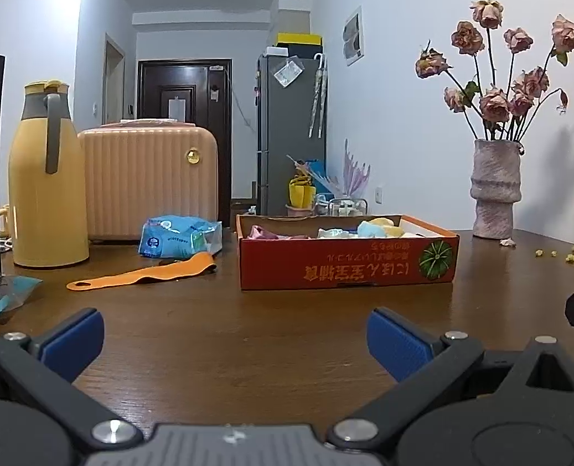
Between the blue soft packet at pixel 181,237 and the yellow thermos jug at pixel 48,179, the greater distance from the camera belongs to the blue soft packet.
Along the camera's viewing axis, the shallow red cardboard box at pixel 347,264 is 22.5 inches out.
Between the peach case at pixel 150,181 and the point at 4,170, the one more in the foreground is the peach case at pixel 150,181.
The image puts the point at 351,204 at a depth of 98.3 inches.
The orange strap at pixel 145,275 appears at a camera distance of 22.9 inches.
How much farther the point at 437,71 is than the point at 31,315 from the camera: 14.0 inches.
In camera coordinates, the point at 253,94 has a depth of 196.6 inches.
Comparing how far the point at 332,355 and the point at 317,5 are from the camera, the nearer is the point at 332,355.
